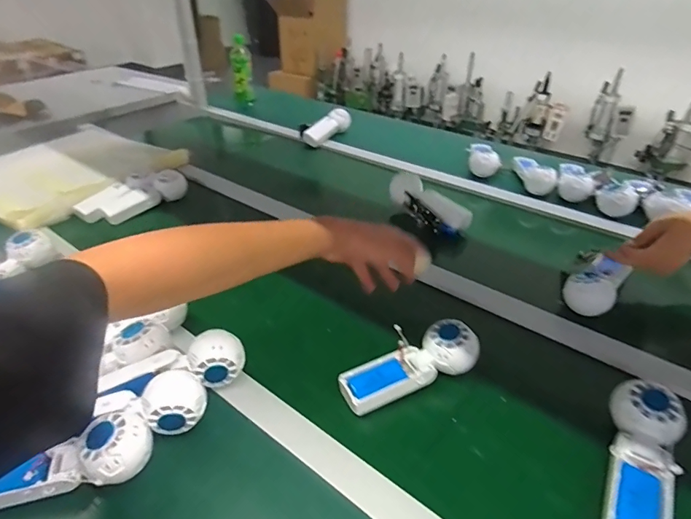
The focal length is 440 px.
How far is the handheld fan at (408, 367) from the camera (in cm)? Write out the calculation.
Opposite edges: (339, 389), (473, 332)
Real size ~ 17.8 cm
Apparent size = sqrt((473 - 339)**2 + (389 - 332)**2) = 146 px
Distance from the camera = focal length * real size / apparent size = 440 * 17.8 / 146 = 53.6 cm
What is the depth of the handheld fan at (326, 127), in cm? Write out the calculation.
Opposite edges: (305, 143), (349, 112)
Real size ~ 14.9 cm
Apparent size = sqrt((349 - 305)**2 + (143 - 112)**2) = 54 px
Distance from the camera = focal length * real size / apparent size = 440 * 14.9 / 54 = 121.4 cm
